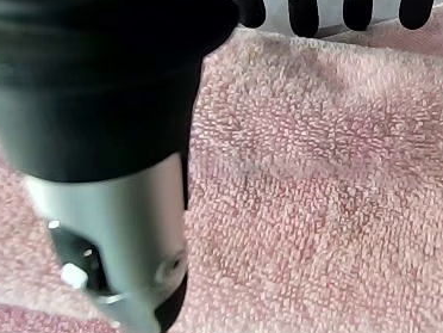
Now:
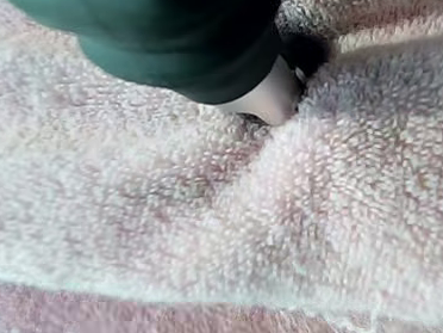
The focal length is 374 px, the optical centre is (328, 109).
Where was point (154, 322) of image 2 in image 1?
out of view
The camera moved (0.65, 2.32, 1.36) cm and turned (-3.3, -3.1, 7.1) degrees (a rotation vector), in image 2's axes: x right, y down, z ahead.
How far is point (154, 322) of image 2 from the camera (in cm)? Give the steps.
Same point in image 1: out of view, so can't triangulate
Depth ≈ 9.9 cm
